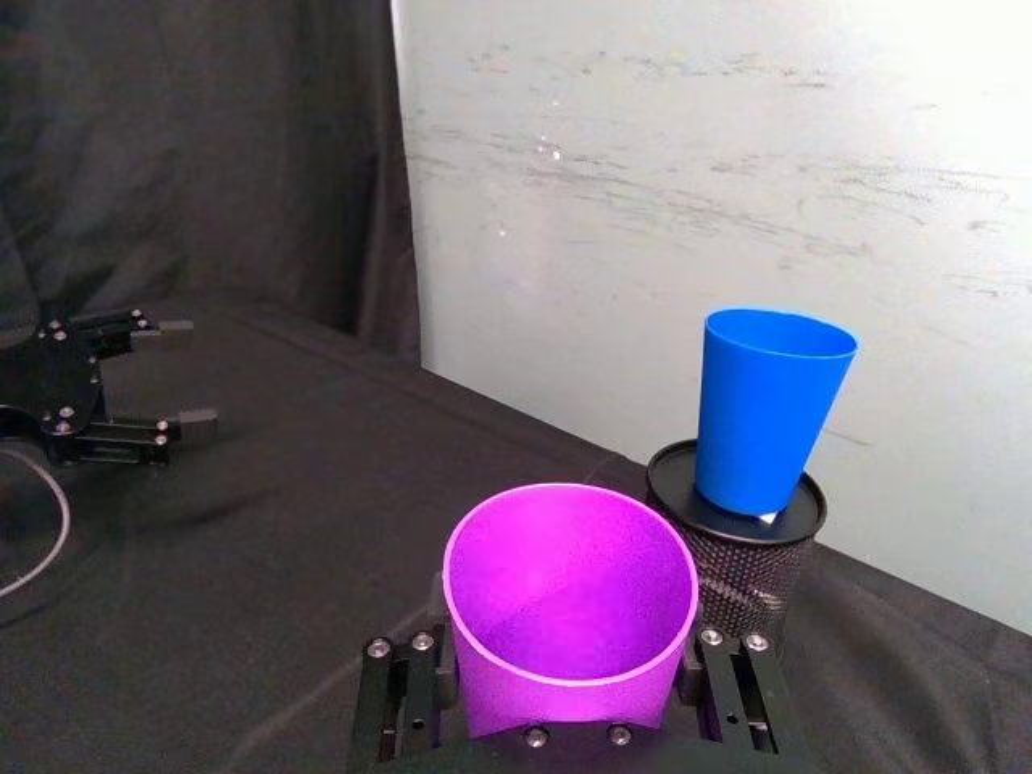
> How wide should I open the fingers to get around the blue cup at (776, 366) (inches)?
Approximately 2.0 inches.
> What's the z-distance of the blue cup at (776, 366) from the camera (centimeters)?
Approximately 24.7 centimeters.
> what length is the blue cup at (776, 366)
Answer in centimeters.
Maybe 9.5 centimeters.
